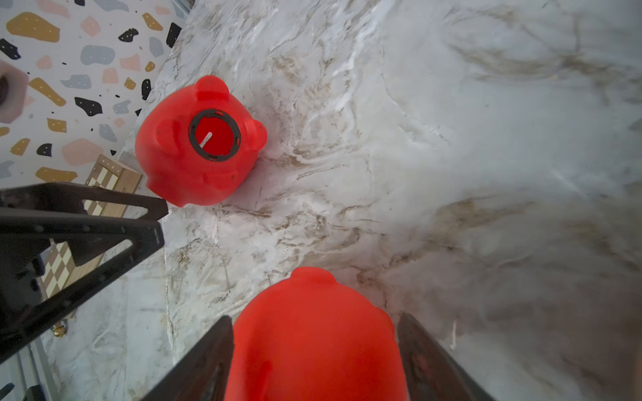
Q: How far forward is the red piggy bank near <201, 139>, measured from the fingertips along where the gripper points?
A: 14.7 cm
Q: gripper to the red piggy bank near <201, 139>: go left or go right?
A: left
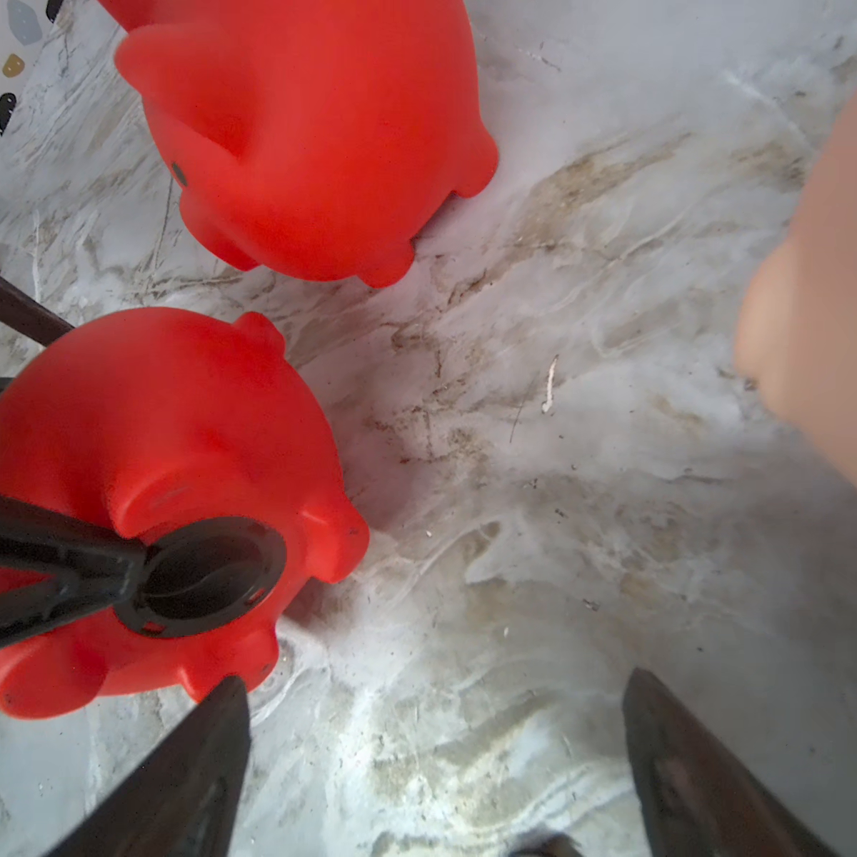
Q: How far forward is the red piggy bank near <311, 105>, measured from the fingertips along where the gripper points?
A: 9.2 cm
Q: gripper to the red piggy bank near <311, 105>: go left or go right?
A: left
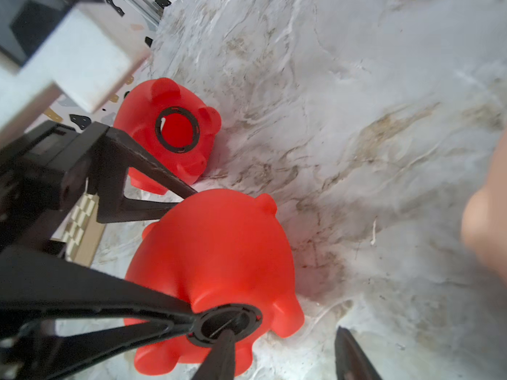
Q: How far forward is the red piggy bank near <163, 115>, measured from the fingertips along where the gripper points?
A: 19.4 cm
Q: gripper to the red piggy bank near <163, 115>: go left or go right?
A: left
